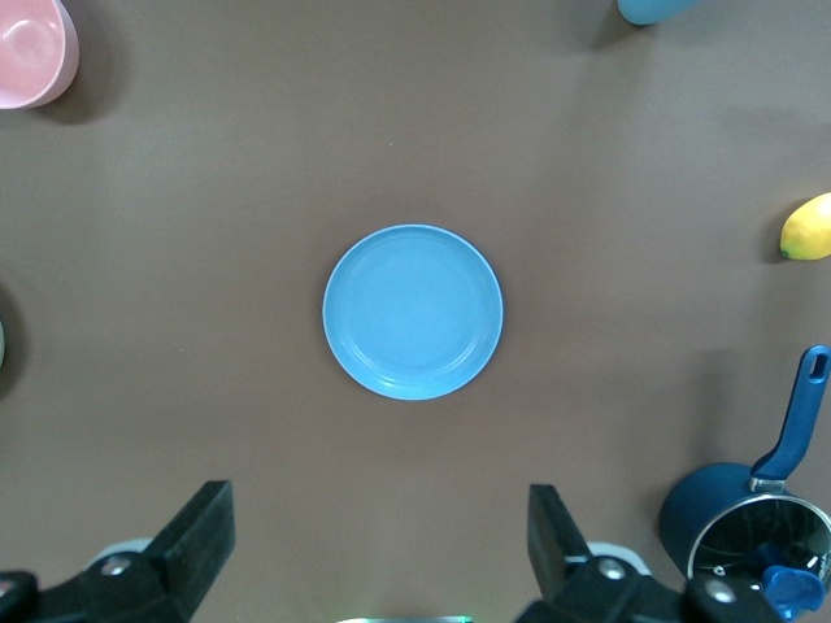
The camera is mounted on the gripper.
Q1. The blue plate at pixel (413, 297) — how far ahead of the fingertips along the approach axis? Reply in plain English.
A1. In the gripper's forward direction, the gap from the tips to the blue plate at pixel (413, 297) measures 41.7cm.

